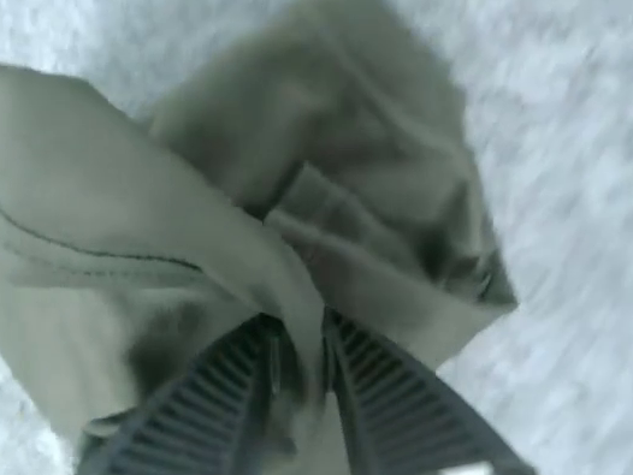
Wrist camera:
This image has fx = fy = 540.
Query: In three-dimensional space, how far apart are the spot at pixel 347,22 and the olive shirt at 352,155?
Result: 4.3 centimetres.
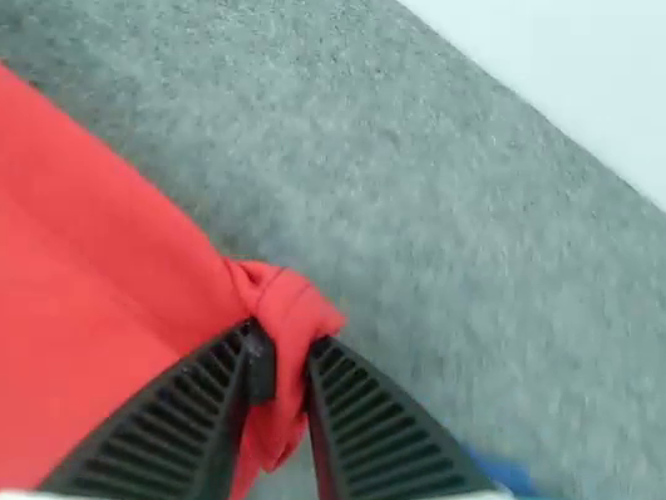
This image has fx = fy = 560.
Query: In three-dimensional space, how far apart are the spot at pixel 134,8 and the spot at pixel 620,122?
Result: 31.7 centimetres.
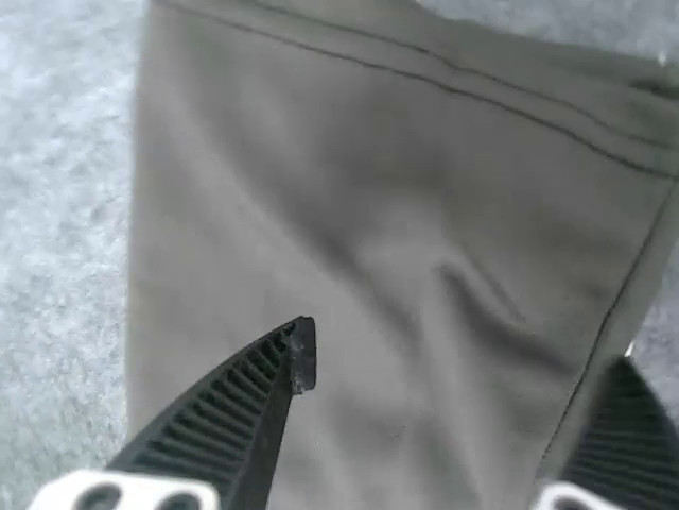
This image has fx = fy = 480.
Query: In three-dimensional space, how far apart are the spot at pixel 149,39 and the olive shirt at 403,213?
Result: 9.8 centimetres.
